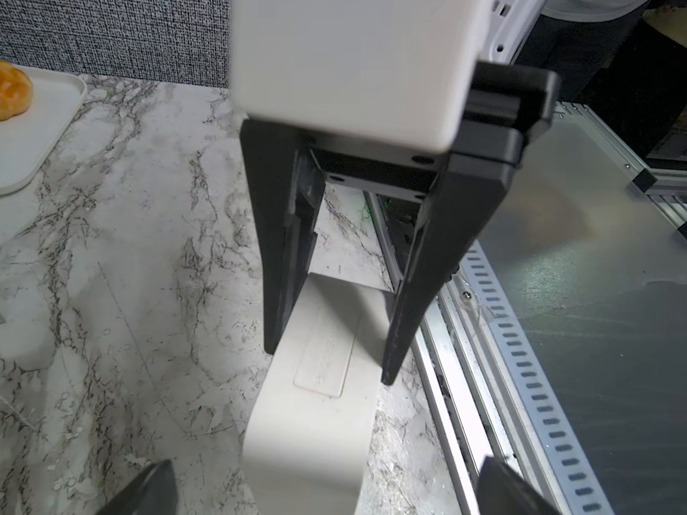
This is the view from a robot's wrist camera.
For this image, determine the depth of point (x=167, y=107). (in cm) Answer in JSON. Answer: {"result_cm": 48.9}
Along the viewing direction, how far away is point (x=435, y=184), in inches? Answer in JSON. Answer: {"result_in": 4.4}
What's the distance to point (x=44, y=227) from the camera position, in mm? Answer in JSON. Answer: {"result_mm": 329}
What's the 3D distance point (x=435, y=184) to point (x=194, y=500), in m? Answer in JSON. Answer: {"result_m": 0.249}
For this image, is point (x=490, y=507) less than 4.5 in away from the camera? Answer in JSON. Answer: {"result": true}
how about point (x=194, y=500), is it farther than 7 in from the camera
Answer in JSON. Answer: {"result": true}
